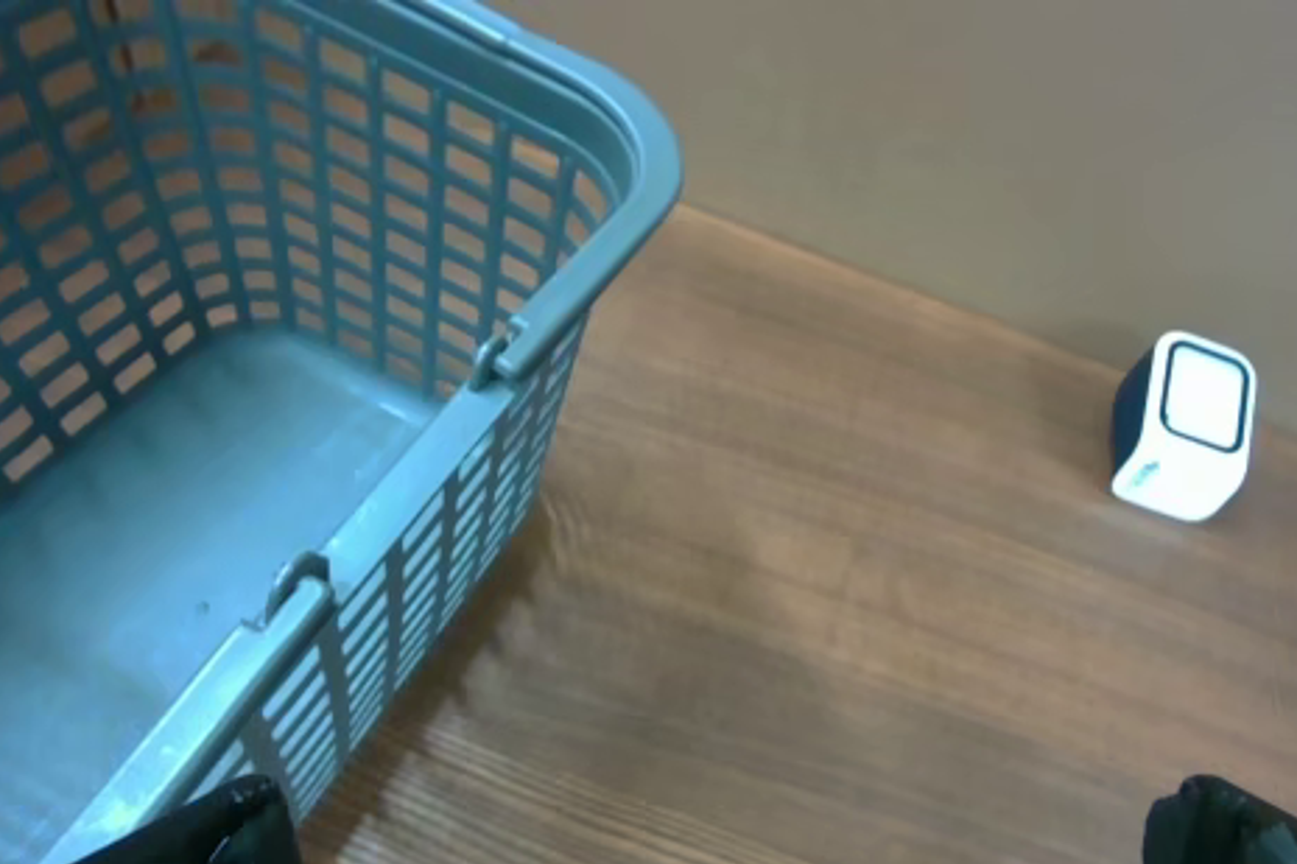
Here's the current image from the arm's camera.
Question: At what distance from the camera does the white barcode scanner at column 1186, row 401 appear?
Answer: 700 mm.

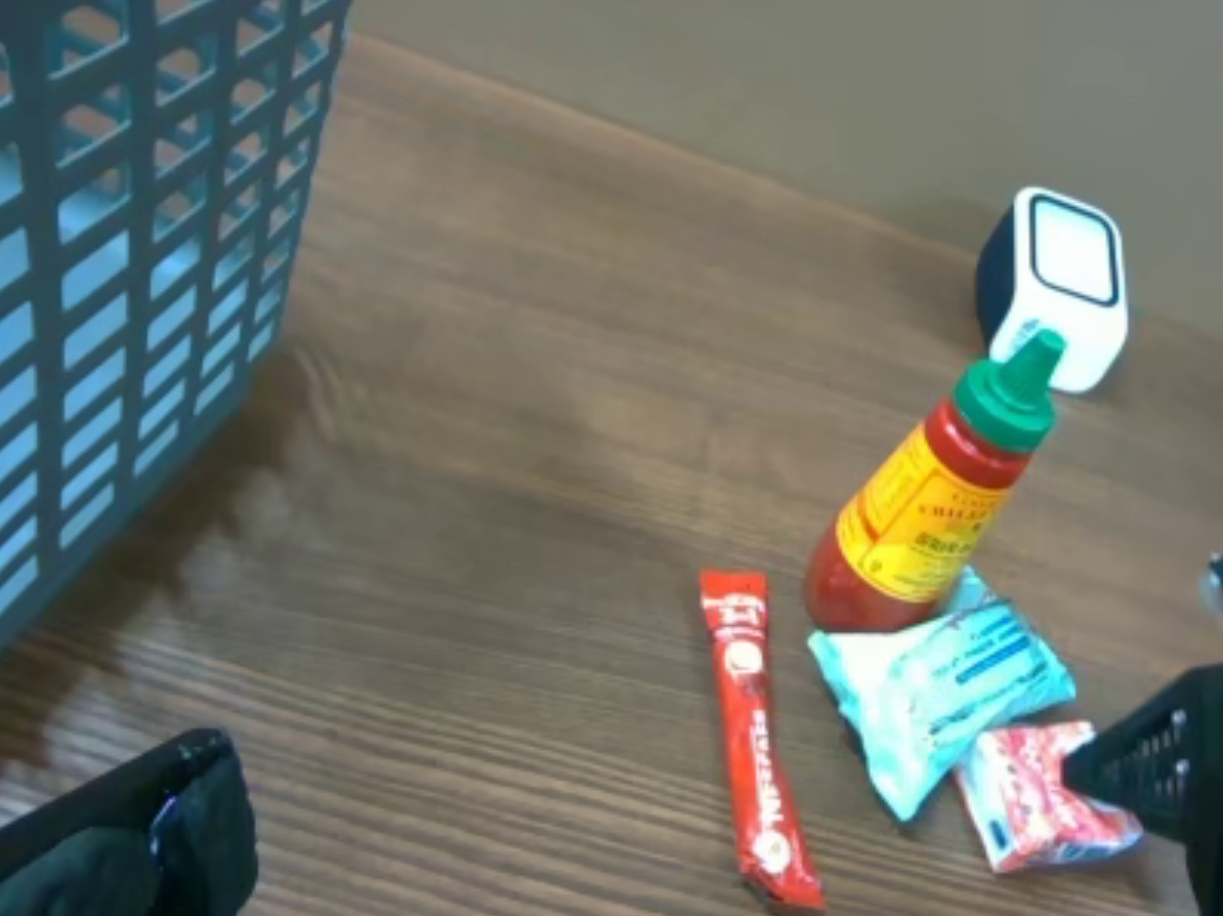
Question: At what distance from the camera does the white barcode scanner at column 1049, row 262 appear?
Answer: 687 mm.

